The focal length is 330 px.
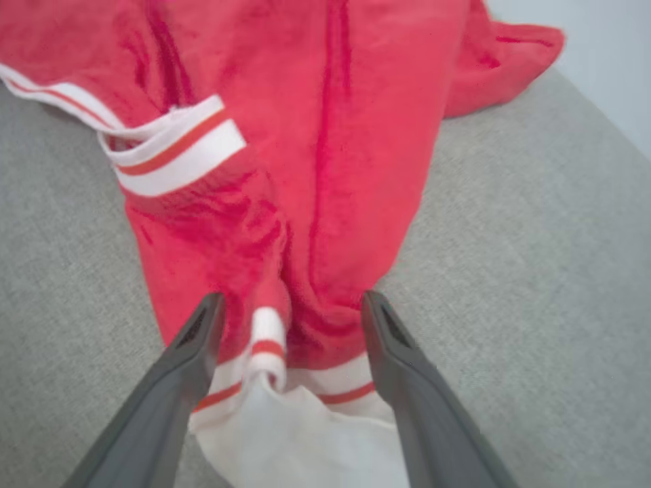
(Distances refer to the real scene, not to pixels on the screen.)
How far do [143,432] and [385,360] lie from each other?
54 mm

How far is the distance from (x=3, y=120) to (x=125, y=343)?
0.428ft

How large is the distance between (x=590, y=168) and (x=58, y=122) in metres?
0.323

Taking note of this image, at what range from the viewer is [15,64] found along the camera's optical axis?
13.8 centimetres

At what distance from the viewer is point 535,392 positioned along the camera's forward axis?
165mm

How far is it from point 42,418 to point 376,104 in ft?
0.614

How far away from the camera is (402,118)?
14.7cm

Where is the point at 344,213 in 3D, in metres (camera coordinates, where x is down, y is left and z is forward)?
(-0.012, -0.007, 0.133)

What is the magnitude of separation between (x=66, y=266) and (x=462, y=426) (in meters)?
0.156

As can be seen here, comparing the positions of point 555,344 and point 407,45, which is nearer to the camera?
point 407,45

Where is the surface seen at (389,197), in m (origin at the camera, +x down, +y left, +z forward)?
(-0.019, -0.026, 0.142)

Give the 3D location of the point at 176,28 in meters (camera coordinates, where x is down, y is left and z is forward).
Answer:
(-0.096, 0.066, 0.141)

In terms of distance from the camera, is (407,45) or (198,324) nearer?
(198,324)

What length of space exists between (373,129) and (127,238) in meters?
0.118

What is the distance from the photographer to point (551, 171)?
8.86 inches

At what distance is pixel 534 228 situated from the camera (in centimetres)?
20.0

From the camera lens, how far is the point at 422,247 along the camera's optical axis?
0.173 metres

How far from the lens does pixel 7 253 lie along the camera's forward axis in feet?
0.427

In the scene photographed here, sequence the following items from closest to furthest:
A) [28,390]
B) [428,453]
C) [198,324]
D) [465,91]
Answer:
[428,453] < [198,324] < [28,390] < [465,91]

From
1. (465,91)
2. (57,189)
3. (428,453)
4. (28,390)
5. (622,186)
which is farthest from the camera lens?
(622,186)

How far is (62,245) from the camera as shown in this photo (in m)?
0.135

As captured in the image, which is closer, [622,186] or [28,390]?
[28,390]

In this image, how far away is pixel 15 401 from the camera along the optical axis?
0.116m
